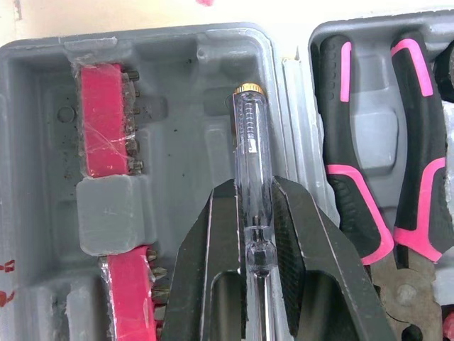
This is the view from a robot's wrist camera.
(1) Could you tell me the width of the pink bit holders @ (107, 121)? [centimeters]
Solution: 1.7 centimeters.
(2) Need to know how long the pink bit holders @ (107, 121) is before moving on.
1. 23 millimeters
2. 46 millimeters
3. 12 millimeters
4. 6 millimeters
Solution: 2
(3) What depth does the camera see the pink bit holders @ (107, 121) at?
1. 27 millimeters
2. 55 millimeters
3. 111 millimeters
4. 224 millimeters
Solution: 3
